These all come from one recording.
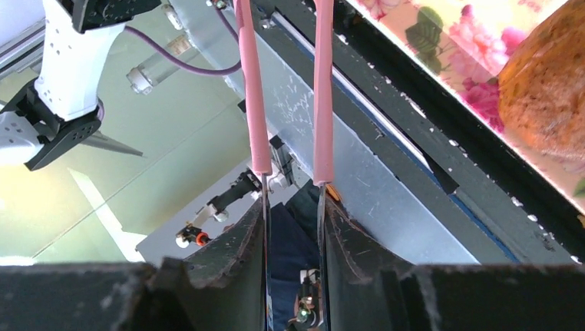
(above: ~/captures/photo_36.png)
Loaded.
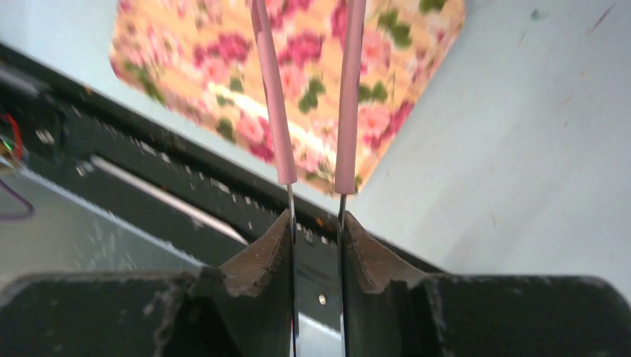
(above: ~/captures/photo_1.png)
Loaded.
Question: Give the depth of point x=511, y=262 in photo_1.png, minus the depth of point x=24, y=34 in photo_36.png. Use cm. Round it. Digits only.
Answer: -28

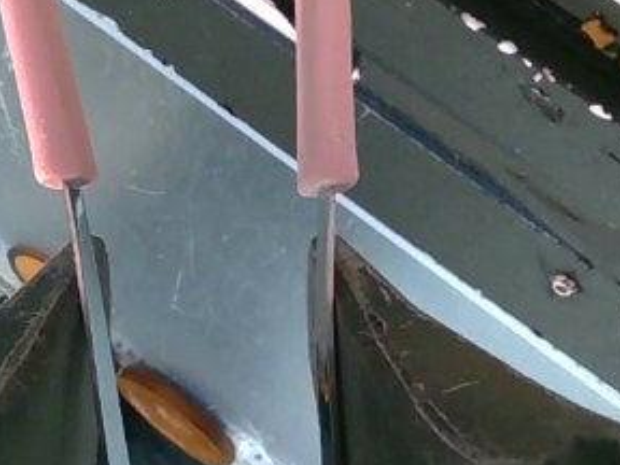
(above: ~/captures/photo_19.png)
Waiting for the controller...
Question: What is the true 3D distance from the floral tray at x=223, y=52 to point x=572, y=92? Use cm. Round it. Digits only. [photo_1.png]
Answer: 32

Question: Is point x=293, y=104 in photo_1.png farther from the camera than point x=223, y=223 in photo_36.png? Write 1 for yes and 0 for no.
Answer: 0

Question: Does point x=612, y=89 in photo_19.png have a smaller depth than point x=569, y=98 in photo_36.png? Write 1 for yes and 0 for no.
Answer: 0

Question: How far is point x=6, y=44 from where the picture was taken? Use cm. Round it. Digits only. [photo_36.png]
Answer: 61

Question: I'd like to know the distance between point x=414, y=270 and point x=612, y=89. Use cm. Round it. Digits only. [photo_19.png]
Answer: 14

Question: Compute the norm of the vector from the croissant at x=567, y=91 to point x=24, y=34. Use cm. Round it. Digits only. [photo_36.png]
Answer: 82

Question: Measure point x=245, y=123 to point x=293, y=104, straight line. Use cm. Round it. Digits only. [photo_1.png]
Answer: 6

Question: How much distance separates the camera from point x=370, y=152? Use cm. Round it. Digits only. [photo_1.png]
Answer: 32

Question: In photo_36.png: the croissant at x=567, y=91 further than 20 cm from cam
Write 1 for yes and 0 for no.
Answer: 0

